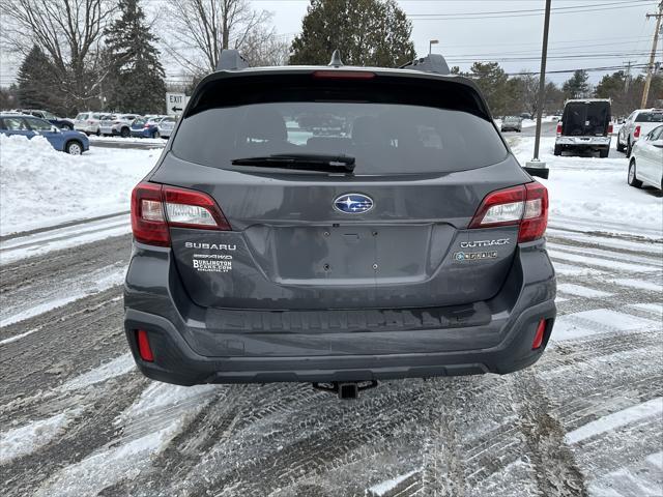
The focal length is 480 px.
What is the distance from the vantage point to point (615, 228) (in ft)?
27.2

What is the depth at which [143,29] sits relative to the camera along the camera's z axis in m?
55.8

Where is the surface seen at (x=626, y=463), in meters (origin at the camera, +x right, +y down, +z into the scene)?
(1.44, 1.05, 2.35)

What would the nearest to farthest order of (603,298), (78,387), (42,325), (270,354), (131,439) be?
(270,354) → (131,439) → (78,387) → (42,325) → (603,298)

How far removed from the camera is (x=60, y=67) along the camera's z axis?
46688mm

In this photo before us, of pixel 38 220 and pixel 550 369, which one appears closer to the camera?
pixel 550 369

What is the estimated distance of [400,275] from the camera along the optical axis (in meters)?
2.12

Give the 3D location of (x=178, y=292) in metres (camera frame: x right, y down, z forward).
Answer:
(-0.67, 0.19, 2.11)

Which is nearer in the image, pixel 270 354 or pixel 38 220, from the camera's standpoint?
pixel 270 354

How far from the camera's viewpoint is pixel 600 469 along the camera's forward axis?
229cm

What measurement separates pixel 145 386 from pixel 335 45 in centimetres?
3567

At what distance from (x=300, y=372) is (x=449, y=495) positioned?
87 centimetres

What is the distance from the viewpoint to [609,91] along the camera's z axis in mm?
77000

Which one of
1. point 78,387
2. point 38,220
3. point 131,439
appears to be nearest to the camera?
point 131,439

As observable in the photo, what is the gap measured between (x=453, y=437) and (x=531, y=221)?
1205mm

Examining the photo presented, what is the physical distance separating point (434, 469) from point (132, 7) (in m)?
64.9

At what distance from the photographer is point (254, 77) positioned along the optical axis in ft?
7.84

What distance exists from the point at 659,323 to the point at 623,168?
48.2 feet

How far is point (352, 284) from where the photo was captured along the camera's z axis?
2.10m

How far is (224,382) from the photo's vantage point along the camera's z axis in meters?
2.11

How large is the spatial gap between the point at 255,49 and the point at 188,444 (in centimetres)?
4320

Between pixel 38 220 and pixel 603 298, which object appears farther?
pixel 38 220

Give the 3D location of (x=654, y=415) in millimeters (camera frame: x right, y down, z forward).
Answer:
(1851, 960, 2758)
